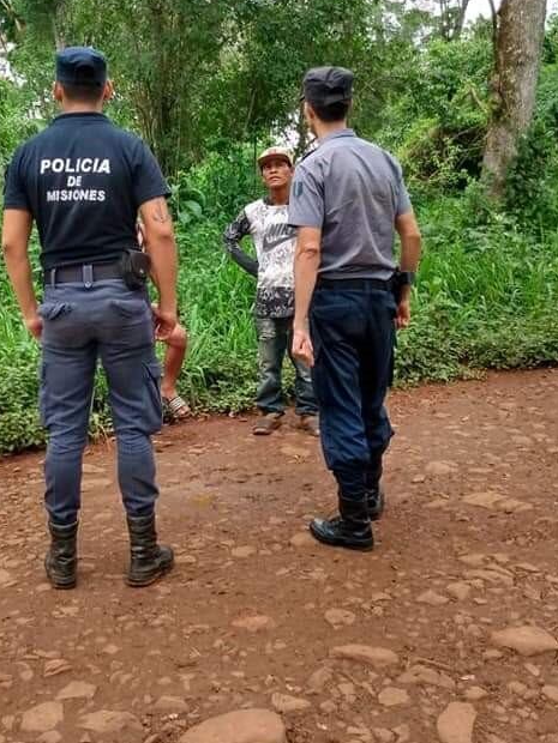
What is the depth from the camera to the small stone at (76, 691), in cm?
261.3
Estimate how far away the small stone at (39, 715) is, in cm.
250.0
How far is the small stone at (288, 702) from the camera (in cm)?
247.9
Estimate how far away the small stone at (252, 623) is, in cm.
292.2
